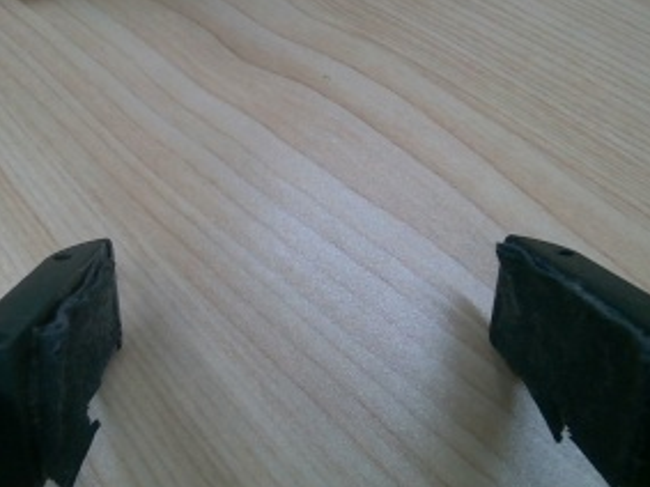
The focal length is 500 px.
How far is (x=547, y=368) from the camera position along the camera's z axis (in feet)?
0.261

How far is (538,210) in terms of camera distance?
125mm

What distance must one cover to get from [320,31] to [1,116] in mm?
93

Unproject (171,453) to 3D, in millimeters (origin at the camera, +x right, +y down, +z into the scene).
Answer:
(-28, 39, 90)

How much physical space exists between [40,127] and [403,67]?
0.328ft

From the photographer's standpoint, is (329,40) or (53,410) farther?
(329,40)

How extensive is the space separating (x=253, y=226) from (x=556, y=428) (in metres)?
0.069

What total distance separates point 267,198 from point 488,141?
2.34 inches

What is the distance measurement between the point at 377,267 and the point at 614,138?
7.5 centimetres

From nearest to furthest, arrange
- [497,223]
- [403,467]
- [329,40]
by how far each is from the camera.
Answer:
[403,467] → [497,223] → [329,40]

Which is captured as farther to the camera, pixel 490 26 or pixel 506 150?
pixel 490 26

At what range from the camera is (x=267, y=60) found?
0.140 m

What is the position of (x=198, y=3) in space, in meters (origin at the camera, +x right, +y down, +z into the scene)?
(-0.039, -0.074, 0.149)

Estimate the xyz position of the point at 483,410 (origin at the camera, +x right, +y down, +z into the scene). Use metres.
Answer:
(0.030, 0.032, 0.101)

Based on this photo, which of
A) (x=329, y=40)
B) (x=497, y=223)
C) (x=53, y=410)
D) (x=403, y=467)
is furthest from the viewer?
(x=329, y=40)

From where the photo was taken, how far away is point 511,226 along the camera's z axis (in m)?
0.122

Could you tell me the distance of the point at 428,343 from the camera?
0.106 m

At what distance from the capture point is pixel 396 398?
0.100 metres

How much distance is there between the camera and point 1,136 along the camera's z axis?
118 millimetres

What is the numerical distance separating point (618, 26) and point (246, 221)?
0.131 m

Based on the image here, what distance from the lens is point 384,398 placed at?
100 millimetres

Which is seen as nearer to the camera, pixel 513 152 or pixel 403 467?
pixel 403 467

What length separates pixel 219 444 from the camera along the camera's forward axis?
9.2 centimetres
